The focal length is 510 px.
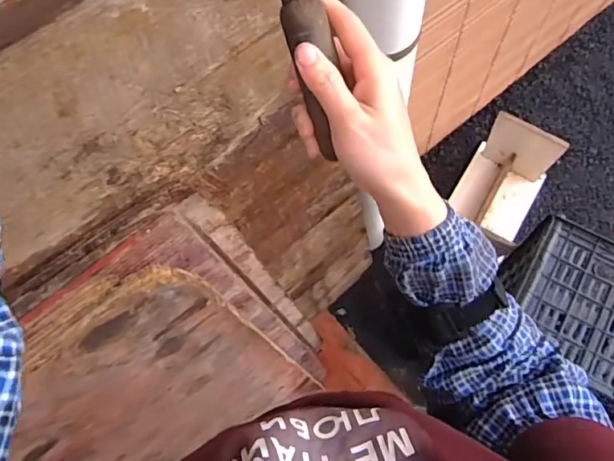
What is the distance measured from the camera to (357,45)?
312mm

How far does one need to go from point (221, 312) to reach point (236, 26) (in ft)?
1.30

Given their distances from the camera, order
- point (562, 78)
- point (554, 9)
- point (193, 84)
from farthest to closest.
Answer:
point (562, 78) → point (554, 9) → point (193, 84)

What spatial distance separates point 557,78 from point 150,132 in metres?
1.47

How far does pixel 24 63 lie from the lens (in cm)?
43.0

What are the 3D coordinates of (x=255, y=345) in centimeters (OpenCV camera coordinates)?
(-8.4, 19.4, 88.2)

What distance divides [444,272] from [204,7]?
34.9 cm

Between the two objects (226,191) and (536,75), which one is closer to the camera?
(226,191)

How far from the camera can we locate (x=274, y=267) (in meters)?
1.02

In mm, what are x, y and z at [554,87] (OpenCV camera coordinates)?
(808, -467, 1568)

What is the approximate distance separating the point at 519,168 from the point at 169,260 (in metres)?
1.15

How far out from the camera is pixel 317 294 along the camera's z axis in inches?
50.15

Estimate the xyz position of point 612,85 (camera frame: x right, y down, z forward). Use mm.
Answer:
(1010, -478, 1574)

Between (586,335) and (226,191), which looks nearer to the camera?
(226,191)

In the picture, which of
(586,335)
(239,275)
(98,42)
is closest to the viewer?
(98,42)

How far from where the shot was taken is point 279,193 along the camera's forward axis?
33.03 inches

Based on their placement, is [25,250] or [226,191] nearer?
[25,250]

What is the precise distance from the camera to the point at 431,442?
300 millimetres

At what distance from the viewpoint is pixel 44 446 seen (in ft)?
2.29

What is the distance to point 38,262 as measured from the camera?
616 mm

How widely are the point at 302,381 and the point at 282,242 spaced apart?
1.139 ft

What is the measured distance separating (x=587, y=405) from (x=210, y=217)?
1.684 feet

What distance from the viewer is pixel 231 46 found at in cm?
54.9
